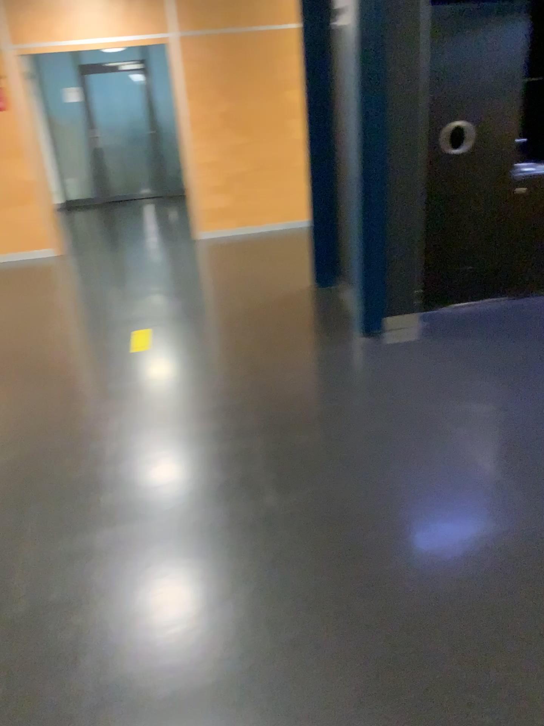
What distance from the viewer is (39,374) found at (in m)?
3.62

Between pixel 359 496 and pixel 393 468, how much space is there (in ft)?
0.77

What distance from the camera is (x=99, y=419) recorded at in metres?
3.04

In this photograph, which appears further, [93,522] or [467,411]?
[467,411]

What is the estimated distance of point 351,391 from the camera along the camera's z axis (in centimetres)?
311

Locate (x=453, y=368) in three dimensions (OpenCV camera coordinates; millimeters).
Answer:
(995, 74, 3252)

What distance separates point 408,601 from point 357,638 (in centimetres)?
21

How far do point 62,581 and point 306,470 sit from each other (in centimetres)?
102

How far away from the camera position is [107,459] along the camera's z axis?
269 cm

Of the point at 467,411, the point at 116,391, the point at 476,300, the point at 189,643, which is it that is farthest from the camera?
the point at 476,300

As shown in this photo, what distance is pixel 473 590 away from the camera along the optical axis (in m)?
1.85

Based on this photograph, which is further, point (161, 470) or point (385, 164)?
point (385, 164)

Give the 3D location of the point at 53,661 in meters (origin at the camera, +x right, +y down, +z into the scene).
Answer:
(-0.63, 0.89, 1.73)

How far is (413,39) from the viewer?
135 inches

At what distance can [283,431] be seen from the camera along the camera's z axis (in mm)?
2807

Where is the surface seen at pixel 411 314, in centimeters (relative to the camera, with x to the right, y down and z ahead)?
(93, -27, 396)

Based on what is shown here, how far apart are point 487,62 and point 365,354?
1.91 m

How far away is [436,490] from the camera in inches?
90.9

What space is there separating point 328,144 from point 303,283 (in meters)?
1.16

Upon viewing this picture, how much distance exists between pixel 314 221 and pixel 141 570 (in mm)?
3114

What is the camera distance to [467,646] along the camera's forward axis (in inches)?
65.5

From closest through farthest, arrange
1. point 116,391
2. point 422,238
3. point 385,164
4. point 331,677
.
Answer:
point 331,677 → point 116,391 → point 385,164 → point 422,238

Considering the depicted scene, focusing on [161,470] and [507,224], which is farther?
[507,224]
